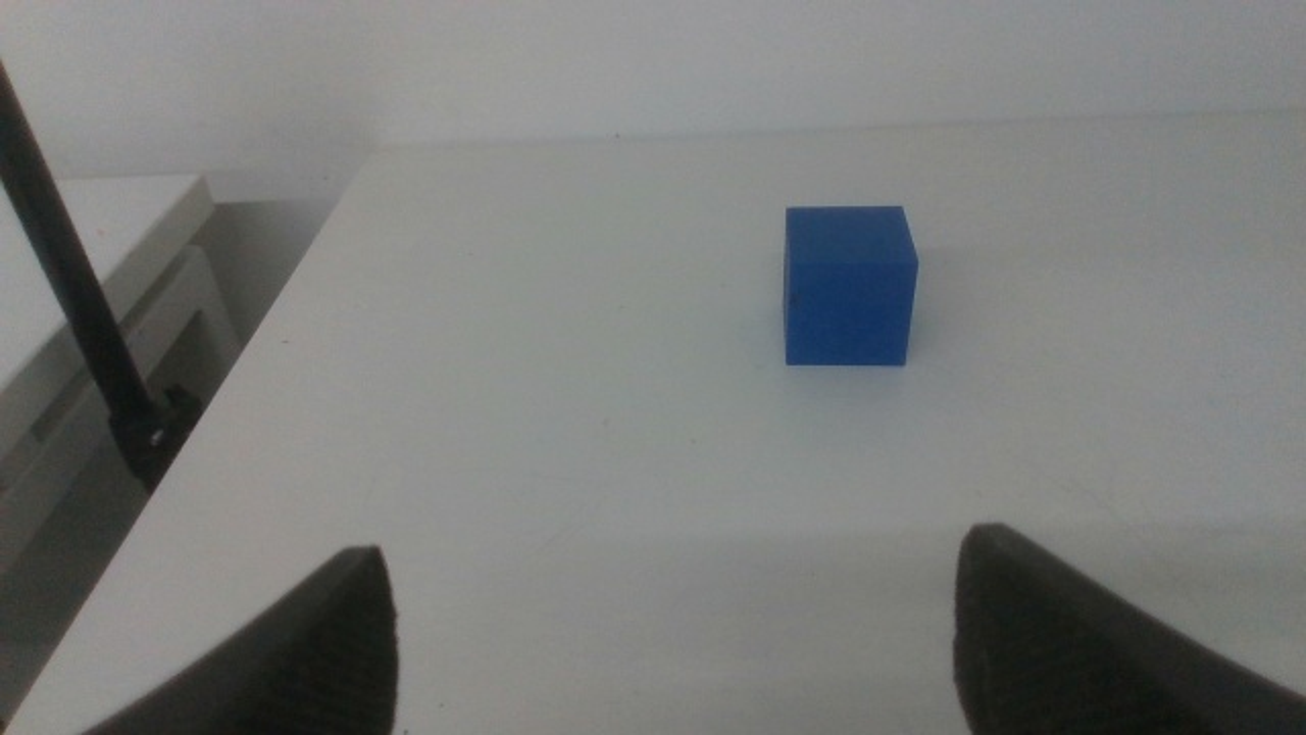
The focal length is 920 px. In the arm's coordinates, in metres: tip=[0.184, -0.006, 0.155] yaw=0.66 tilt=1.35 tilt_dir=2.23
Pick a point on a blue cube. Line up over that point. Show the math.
Blue cube: at (849, 252)
Going straight down, the gripper lands: below the image
Gap right in the image ≈ 0.073 m
Gap up in the image ≈ 0.237 m
Image right, in the arm's axes = (cos(yaw), sin(yaw)) = (cos(0.66), sin(0.66)) = (0.790, 0.613)
Image up, in the arm's axes = (-sin(yaw), cos(yaw)) = (-0.613, 0.790)
Move = gap right * image right + gap up * image up = 0.073 * (0.790, 0.613) + 0.237 * (-0.613, 0.790) = (-0.088, 0.232) m
Goal = tip + move = (0.184, -0.006) + (-0.088, 0.232) = (0.096, 0.226) m
Length of the move = sqrt((-0.088)^2 + 0.232^2) = 0.248 m
Already lined up (within 0.02 m)? 0.248 >= 0.02, so no
